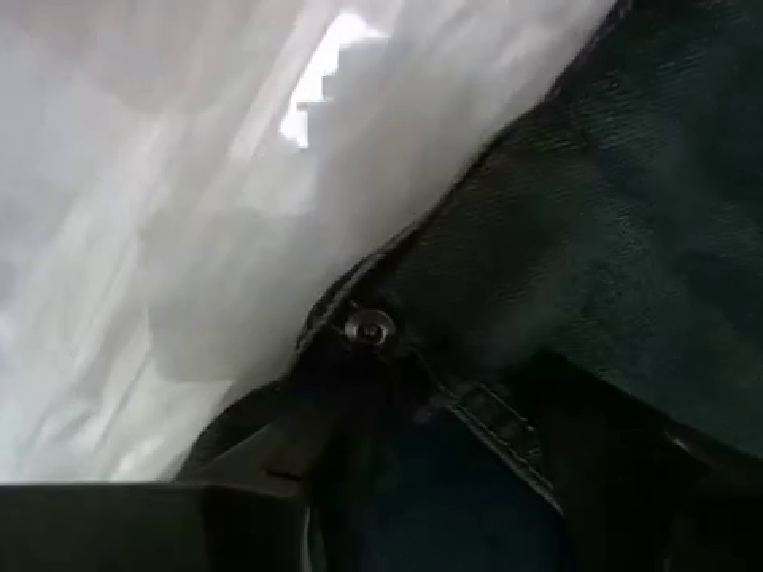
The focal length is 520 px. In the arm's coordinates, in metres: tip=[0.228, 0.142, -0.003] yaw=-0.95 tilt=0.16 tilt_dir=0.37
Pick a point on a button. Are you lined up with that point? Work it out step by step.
Button: pixel (367, 331)
Going straight down, the gripper lands at: (454, 379)
Offset right in the image ≈ -0.018 m
Offset up in the image ≈ 0.011 m
Image right, in the arm's axes = (cos(yaw), sin(yaw)) = (cos(-0.95), sin(-0.95)) = (0.582, -0.813)
Image up, in the arm's axes = (-sin(yaw), cos(yaw)) = (0.813, 0.582)
Move = offset right * image right + offset up * image up = -0.018 * (0.582, -0.813) + 0.011 * (0.813, 0.582) = (-0.002, 0.021) m
Target = tip + move = (0.228, 0.142) + (-0.002, 0.021) = (0.226, 0.163) m
Distance to move = sqrt((-0.002)^2 + 0.021^2) = 0.021 m
Lined up (within 0.02 m)? 0.021 >= 0.02, so no
